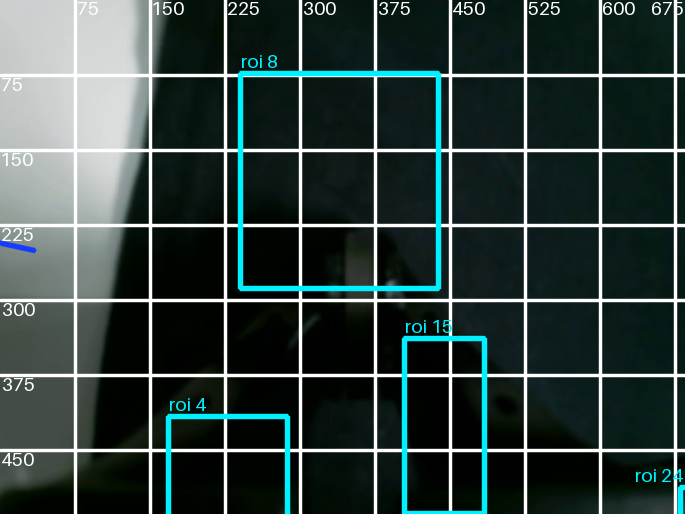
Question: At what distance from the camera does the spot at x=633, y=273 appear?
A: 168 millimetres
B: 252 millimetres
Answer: A

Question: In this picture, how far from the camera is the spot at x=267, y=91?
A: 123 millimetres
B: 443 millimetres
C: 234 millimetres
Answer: A

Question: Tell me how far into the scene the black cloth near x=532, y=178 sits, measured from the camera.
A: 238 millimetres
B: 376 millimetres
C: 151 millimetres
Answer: C

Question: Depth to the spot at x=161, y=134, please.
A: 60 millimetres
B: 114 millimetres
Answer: B

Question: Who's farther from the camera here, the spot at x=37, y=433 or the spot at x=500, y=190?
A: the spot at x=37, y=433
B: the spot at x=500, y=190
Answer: B

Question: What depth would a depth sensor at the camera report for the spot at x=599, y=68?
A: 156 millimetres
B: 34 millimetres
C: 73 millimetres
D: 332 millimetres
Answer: A

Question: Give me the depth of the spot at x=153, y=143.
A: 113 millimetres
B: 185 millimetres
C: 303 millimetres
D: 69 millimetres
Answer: A

